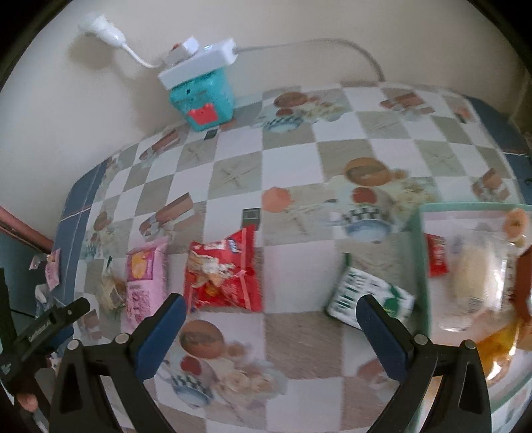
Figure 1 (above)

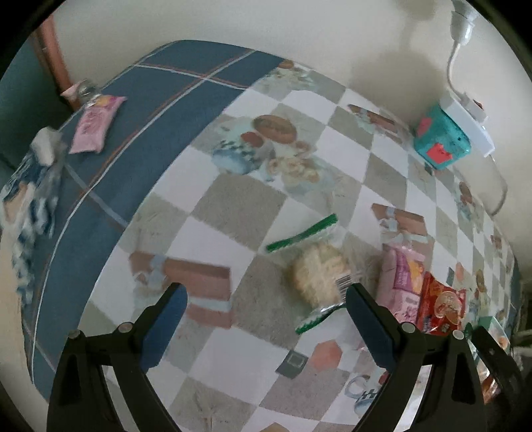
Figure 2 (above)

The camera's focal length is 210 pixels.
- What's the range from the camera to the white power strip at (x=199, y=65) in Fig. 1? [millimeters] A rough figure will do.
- That's 185 mm.
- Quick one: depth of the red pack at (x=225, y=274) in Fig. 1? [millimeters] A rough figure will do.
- 153 mm.
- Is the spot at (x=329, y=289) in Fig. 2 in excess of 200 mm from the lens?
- No.
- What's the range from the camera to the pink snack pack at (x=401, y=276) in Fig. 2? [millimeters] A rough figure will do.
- Roughly 143 mm from the viewpoint.
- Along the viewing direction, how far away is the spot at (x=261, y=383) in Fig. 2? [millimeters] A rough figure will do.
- Roughly 134 mm from the viewpoint.
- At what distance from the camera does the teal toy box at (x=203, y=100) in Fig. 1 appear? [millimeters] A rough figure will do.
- 229 mm, roughly.
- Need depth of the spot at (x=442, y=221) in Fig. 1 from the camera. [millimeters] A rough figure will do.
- It's about 145 mm away.
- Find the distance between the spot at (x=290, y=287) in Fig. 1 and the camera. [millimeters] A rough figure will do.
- About 172 mm from the camera.
